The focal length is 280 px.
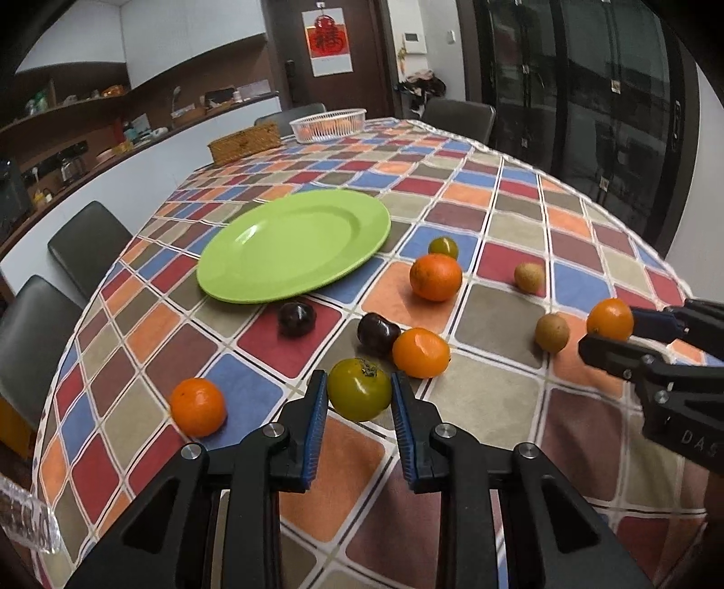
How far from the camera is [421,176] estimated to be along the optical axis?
1.365ft

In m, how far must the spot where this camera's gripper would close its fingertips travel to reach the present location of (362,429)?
0.04

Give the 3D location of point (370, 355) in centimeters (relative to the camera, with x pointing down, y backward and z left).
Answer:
(3.2, -18.8, -0.8)

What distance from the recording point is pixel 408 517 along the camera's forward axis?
0.366 ft

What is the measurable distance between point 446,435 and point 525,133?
1907 millimetres

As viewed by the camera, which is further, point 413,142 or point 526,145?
point 526,145

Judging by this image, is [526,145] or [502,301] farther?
[526,145]

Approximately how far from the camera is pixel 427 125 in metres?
0.76

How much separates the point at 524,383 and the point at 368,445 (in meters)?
0.11

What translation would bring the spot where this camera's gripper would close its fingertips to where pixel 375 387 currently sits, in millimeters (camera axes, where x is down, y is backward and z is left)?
(-3, 22, -7)

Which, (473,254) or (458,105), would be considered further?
(458,105)

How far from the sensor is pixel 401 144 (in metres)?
0.61

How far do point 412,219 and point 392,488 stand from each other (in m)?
0.28

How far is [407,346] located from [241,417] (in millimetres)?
118

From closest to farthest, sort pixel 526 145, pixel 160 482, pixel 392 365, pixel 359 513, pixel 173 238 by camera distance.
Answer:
pixel 160 482 < pixel 359 513 < pixel 392 365 < pixel 173 238 < pixel 526 145

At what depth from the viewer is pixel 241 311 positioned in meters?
0.24

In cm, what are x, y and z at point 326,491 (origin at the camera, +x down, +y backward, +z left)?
(9.9, -12.7, 1.8)

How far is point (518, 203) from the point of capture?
0.33 m

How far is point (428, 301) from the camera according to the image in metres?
0.22

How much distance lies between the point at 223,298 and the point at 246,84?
2178 millimetres

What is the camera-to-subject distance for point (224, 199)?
49.1 centimetres

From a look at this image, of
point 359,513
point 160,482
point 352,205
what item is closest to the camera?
point 160,482

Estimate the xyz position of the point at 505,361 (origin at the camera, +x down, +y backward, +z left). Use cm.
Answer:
(3.6, -16.8, -9.9)

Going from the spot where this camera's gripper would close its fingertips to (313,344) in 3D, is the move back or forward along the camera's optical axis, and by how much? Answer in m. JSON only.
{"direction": "forward", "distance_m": 0.071}

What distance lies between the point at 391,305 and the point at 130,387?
0.25 metres

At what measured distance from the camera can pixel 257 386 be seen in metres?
0.18

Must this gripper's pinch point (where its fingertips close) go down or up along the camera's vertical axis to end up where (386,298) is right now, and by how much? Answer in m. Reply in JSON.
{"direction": "up", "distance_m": 0.042}
